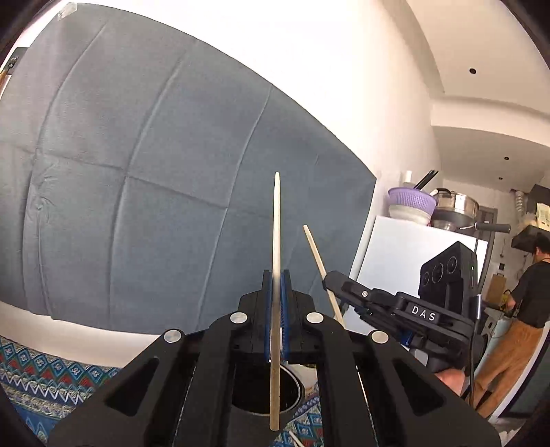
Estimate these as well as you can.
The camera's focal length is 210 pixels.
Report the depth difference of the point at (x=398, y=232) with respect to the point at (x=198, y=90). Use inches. Around 17.1 inches
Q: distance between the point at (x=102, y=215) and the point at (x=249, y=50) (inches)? Around 17.4 inches
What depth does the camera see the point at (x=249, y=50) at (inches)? Around 13.8 inches
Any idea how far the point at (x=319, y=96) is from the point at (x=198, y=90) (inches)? Around 13.6 inches
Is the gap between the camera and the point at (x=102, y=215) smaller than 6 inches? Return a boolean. False
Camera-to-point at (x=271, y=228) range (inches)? Around 19.4 inches
